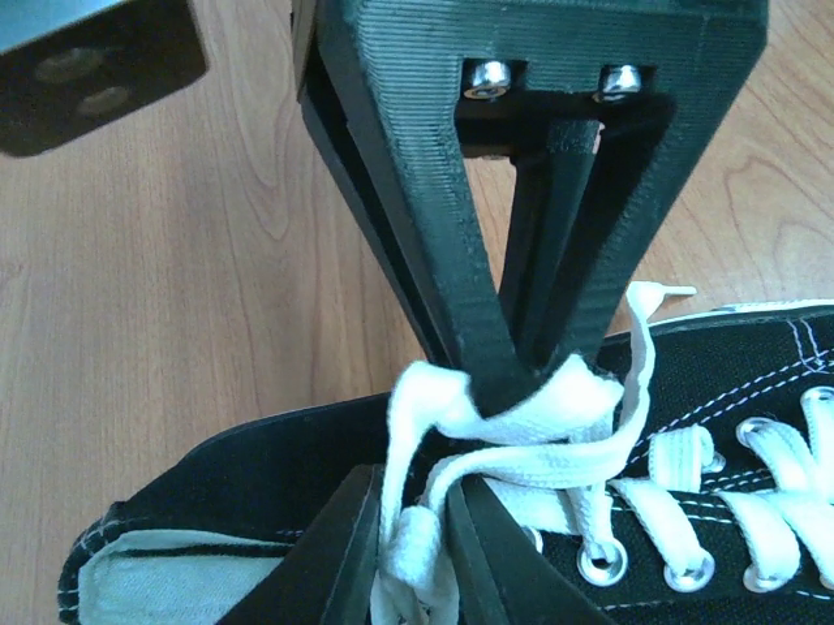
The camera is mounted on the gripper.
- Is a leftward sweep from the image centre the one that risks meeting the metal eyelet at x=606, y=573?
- No.
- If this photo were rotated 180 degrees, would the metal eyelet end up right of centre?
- No.
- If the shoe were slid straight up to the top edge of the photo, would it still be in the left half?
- No.
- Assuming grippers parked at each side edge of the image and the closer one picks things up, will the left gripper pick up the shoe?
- No.
